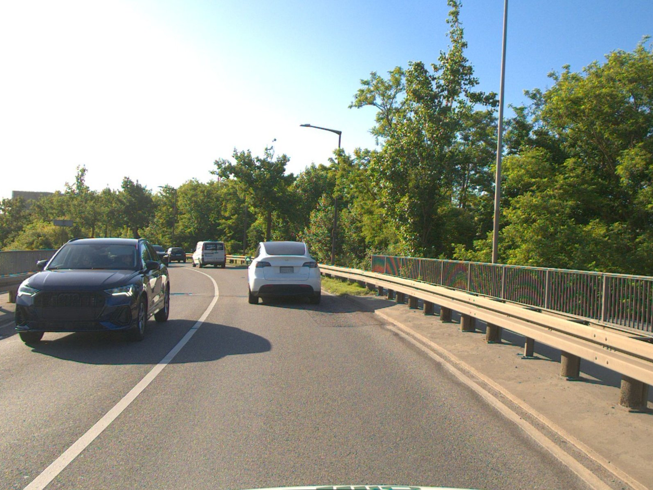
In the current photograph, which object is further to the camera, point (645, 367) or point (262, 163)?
point (262, 163)

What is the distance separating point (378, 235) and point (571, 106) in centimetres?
1820

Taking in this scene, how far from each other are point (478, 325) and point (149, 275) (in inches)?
226

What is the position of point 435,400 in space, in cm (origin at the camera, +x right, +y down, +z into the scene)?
(108, 147, 654)

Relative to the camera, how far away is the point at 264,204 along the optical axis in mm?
45387

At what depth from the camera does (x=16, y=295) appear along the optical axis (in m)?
15.7

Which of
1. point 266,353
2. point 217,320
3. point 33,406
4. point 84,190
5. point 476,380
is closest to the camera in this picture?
point 33,406

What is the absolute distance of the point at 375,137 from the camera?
36961mm

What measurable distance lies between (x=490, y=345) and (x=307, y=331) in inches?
138

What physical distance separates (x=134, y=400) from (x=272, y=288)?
997cm

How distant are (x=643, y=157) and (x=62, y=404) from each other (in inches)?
636

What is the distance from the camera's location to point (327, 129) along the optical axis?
42.2 meters

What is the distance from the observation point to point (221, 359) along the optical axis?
878 centimetres

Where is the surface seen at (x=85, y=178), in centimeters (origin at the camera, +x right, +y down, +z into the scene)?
(-2740, -720, 7520)

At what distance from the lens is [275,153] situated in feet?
156

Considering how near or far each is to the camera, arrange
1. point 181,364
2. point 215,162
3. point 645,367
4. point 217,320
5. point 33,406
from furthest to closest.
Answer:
1. point 215,162
2. point 217,320
3. point 181,364
4. point 33,406
5. point 645,367

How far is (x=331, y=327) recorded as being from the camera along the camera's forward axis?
481 inches

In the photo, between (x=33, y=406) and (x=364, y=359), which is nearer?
(x=33, y=406)

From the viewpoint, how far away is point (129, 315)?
10510 millimetres

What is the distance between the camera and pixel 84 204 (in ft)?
240

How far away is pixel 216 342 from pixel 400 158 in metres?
17.5

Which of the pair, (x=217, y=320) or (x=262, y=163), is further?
(x=262, y=163)

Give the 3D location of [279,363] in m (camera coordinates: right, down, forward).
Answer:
(-0.60, 1.44, 8.41)
